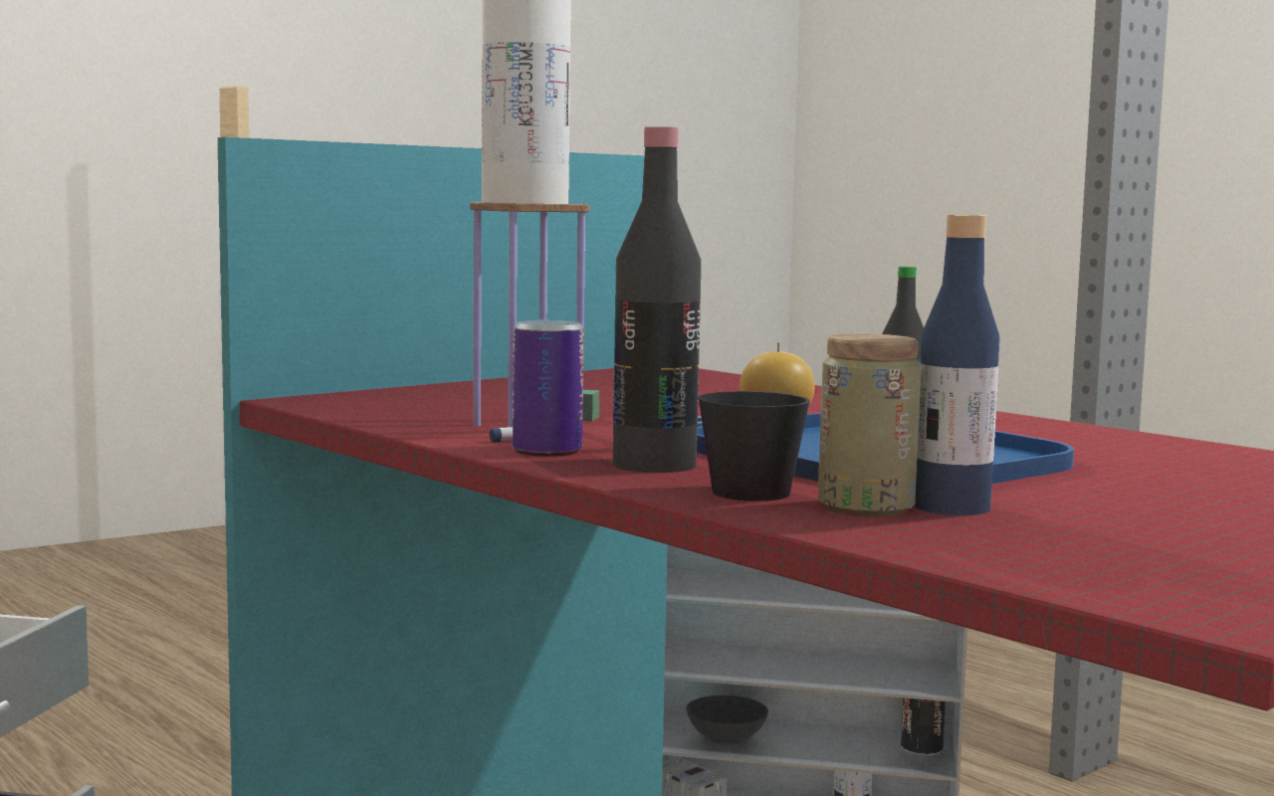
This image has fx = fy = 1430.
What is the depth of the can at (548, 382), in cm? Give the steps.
True size ≈ 12.5 cm
Edge pixels: (548, 320), (548, 456)
Size in pixels = 456 - 320 = 136 px
Depth = focal length * true size / size in pixels = 1430 * 12.5 / 136 = 131.4 cm
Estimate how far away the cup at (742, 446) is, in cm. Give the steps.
True size ≈ 7.5 cm
Edge pixels: (706, 446), (799, 446)
Size in pixels = 799 - 706 = 93 px
Depth = focal length * true size / size in pixels = 1430 * 7.5 / 93 = 115.3 cm
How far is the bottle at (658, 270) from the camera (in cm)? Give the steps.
True size ≈ 30.1 cm
Edge pixels: (654, 472), (661, 127)
Size in pixels = sqrt((661 - 654)^2 + (472 - 127)^2) = 345 px
Depth = focal length * true size / size in pixels = 1430 * 30.1 / 345 = 124.8 cm
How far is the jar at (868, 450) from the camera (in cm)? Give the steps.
True size ≈ 13.8 cm
Edge pixels: (866, 515), (873, 334)
Size in pixels = sqrt((873 - 866)^2 + (515 - 334)^2) = 181 px
Depth = focal length * true size / size in pixels = 1430 * 13.8 / 181 = 109.0 cm
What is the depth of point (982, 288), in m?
1.109
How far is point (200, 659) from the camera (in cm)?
340.4
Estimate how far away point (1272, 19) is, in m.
4.182
